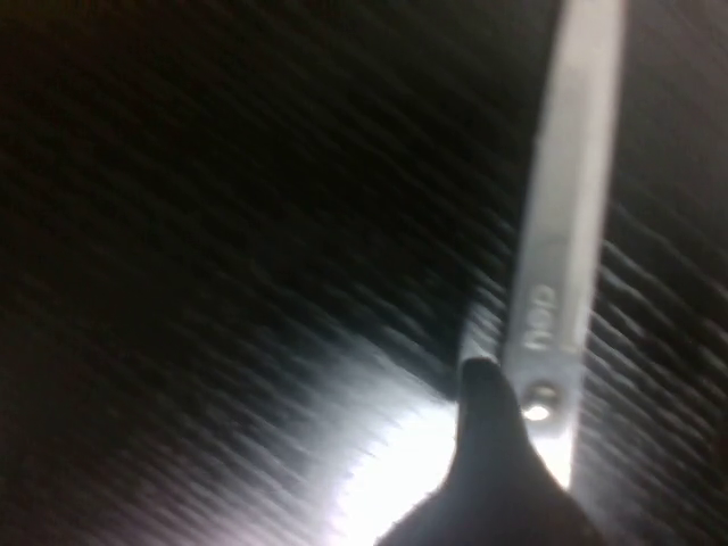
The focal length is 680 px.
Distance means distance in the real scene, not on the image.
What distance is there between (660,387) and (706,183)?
39 millimetres

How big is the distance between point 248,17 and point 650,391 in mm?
83

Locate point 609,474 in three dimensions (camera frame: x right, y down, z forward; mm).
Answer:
(37, 28, 101)

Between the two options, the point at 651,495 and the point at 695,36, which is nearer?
the point at 651,495

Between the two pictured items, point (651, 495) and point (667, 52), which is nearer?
point (651, 495)

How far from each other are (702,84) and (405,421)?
0.076 meters

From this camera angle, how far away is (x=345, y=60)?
0.107 metres

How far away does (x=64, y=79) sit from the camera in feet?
0.349

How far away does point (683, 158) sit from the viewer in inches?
4.57

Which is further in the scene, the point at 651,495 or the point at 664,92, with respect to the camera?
the point at 664,92

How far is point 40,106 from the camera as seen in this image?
0.352 ft

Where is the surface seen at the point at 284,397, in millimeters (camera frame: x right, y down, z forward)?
(-12, 21, 123)

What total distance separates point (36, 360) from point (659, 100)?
113 millimetres

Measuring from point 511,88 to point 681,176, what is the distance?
34mm

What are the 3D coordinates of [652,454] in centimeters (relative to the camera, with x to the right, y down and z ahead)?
(3.6, 2.1, 8.4)

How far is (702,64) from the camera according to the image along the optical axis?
0.371ft

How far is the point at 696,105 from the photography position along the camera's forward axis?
11.4 centimetres

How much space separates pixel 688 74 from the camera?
11.3 cm

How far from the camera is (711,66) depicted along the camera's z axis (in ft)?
0.369

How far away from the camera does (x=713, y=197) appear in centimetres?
11.9
